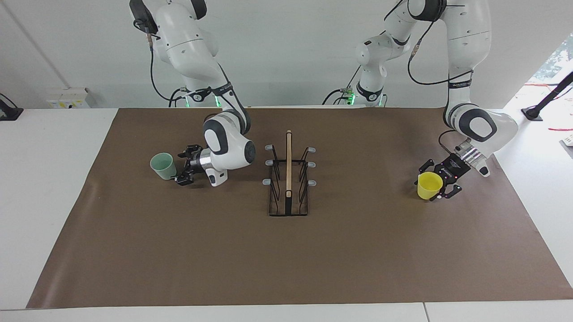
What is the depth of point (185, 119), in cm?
119.5
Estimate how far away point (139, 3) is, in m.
0.748
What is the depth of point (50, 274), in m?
0.817
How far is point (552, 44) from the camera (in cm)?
175.1
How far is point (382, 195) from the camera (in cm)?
99.3
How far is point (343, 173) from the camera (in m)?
1.047
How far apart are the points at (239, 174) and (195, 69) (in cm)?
41.9
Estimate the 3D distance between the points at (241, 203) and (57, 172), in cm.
70.1
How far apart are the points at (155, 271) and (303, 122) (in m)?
0.782
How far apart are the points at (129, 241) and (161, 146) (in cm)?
39.0
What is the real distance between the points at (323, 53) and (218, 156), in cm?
119.4
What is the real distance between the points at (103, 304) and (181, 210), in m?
0.330
